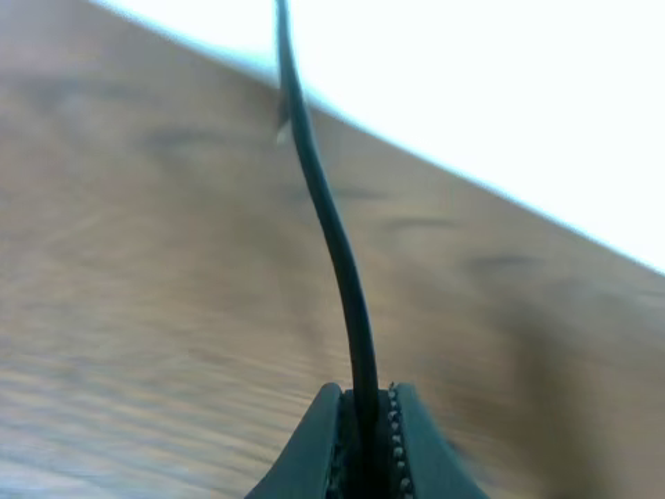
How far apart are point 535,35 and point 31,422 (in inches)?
16.48

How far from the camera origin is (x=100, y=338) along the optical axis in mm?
315

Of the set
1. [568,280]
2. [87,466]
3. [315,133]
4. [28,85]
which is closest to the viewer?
[87,466]

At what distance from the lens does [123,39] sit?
37.2 cm

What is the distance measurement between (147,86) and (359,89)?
6.88 inches

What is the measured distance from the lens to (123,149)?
352 mm

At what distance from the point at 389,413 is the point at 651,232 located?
0.573 m

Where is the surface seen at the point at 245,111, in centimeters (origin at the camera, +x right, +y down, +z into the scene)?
(-7.5, -12.0, 40.0)

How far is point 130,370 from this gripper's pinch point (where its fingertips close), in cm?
26.9

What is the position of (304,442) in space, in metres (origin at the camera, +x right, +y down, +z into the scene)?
(-0.004, 0.029, 0.068)

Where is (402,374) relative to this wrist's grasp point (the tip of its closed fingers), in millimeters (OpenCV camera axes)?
(56, 79, 305)

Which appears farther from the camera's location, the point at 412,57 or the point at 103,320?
the point at 412,57

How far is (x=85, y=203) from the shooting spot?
33.2cm

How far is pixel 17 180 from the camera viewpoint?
31.9 cm

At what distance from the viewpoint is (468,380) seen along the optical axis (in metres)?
0.427

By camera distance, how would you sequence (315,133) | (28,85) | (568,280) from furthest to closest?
(568,280) → (315,133) → (28,85)

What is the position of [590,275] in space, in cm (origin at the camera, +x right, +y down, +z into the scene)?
(32.5, 3.2, 53.8)

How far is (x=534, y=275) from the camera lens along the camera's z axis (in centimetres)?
49.7

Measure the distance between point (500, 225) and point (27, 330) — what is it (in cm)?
43.8

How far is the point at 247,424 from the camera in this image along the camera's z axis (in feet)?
1.111

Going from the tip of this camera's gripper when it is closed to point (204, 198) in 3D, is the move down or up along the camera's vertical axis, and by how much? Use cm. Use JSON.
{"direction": "up", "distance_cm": 7.4}

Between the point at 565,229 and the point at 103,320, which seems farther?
the point at 565,229

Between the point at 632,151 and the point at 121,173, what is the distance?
43.8 centimetres

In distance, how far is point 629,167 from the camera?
1.353 ft

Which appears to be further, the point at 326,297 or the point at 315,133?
the point at 315,133

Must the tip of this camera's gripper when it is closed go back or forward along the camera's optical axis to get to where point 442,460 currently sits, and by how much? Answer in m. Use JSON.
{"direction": "back", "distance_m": 0.034}

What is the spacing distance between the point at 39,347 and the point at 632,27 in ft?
1.447
